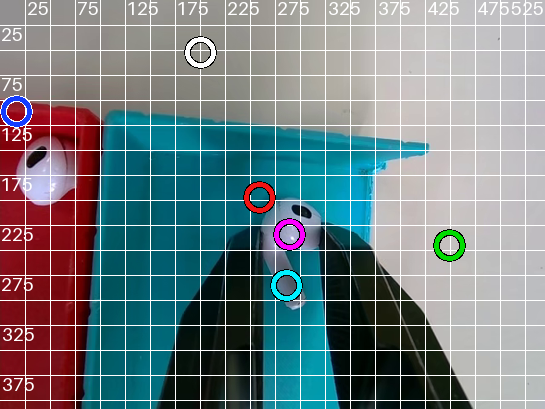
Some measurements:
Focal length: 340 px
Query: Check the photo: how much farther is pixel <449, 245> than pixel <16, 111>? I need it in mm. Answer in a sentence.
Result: Compared with pixel <16, 111>, pixel <449, 245> is farther from the lens by 48 mm.
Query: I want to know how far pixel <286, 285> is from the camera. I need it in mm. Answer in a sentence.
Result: In camera coordinates, pixel <286, 285> has a depth of 95 mm.
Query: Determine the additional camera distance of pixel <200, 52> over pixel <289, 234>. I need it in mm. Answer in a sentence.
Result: Measured from the camera, pixel <200, 52> sits behind pixel <289, 234> by 21 mm.
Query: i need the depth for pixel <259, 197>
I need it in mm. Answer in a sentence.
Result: Pixel <259, 197> is at a depth of 113 mm.
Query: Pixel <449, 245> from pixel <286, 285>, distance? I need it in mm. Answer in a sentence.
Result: In the real scene, pixel <449, 245> and pixel <286, 285> are separated by 73 mm, point to point.
